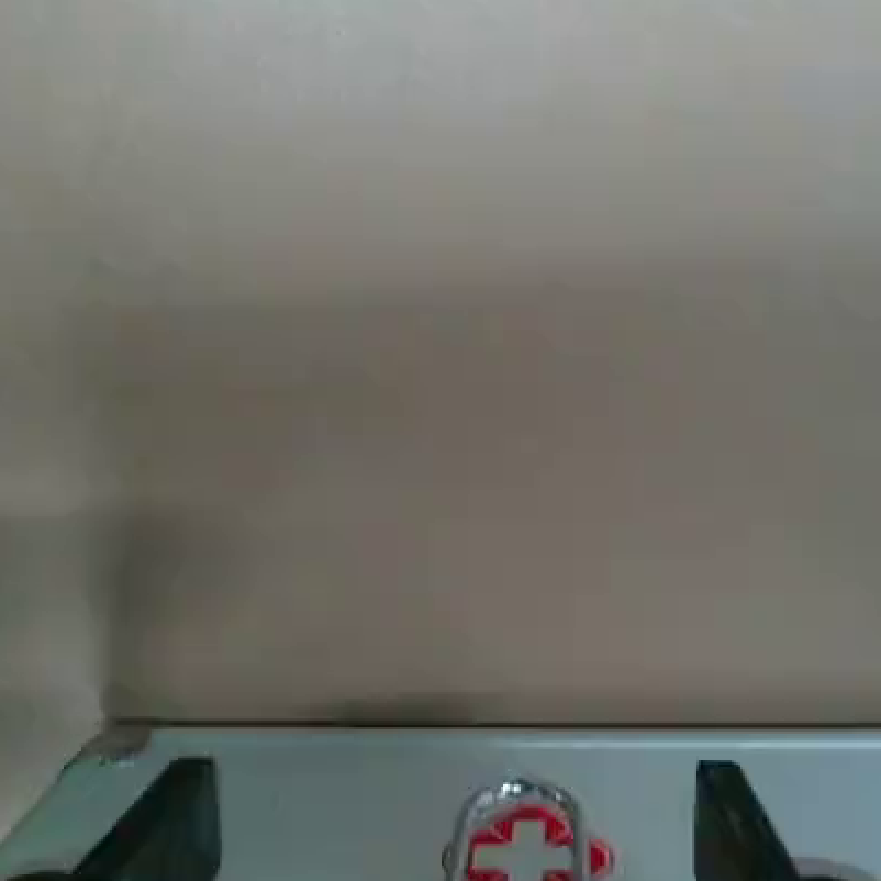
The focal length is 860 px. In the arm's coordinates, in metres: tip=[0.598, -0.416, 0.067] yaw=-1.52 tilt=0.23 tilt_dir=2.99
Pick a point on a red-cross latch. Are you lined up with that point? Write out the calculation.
Red-cross latch: at (526, 860)
Spot straight below the gripper: (490, 605)
Offset right in the picture ≈ 0.012 m
Offset up in the picture ≈ -0.027 m
Picture right, in the arm's axes = (cos(yaw), sin(yaw)) = (cos(-1.52), sin(-1.52)) = (0.051, -0.999)
Picture up, in the arm's axes = (-sin(yaw), cos(yaw)) = (0.999, 0.051)
Move = offset right × picture right + offset up × picture up = 0.012 × (0.051, -0.999) + (-0.027) × (0.999, 0.051) = (-0.026, -0.013) m
New position = tip + move = (0.598, -0.416) + (-0.026, -0.013) = (0.572, -0.429) m
Length of the move = √((-0.026)² + (-0.013)²) = 0.029 m
Lined up (within 0.02 m)? 0.029 ≥ 0.02, so no
